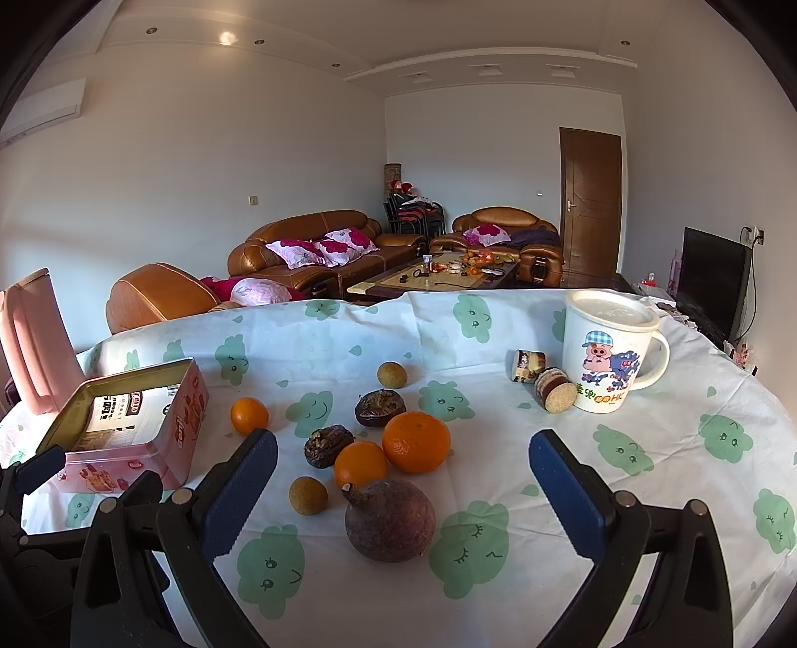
(1) I'm wondering whether the orange @ (416, 441) is less wide than 30 mm.
Solution: no
(2) what is distance of the small yellow fruit @ (308, 493) to the camera
Measure in millimeters.
Solution: about 173 mm
